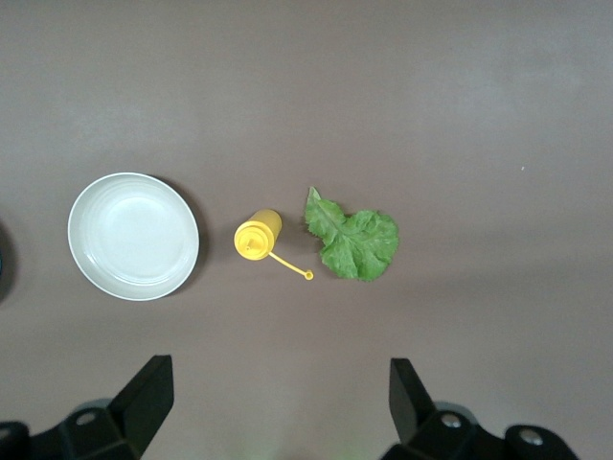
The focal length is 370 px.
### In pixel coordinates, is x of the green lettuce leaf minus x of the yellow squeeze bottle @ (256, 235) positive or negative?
Positive.

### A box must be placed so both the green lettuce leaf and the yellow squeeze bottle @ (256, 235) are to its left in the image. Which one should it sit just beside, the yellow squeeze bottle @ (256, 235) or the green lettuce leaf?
The green lettuce leaf.

